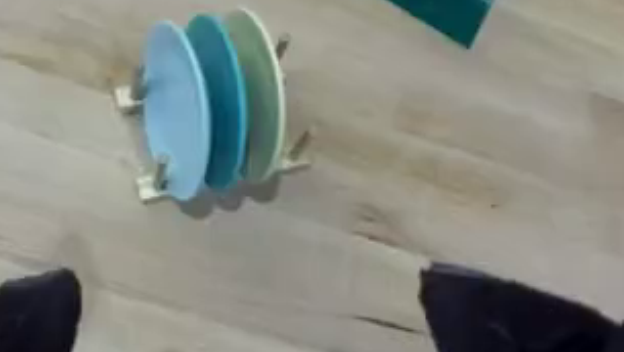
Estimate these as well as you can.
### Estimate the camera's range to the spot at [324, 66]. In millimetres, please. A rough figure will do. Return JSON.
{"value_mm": 592}

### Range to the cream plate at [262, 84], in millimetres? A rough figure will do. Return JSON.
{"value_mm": 457}

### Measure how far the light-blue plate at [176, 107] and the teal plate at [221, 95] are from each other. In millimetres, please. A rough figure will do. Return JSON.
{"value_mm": 31}

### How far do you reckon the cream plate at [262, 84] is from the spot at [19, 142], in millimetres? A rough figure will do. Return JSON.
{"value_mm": 185}

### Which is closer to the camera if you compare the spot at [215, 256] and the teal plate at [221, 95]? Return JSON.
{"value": "teal plate at [221, 95]"}

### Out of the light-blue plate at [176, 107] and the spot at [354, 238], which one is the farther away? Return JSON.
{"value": "spot at [354, 238]"}

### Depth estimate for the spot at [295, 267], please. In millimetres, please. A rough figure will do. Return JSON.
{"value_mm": 540}

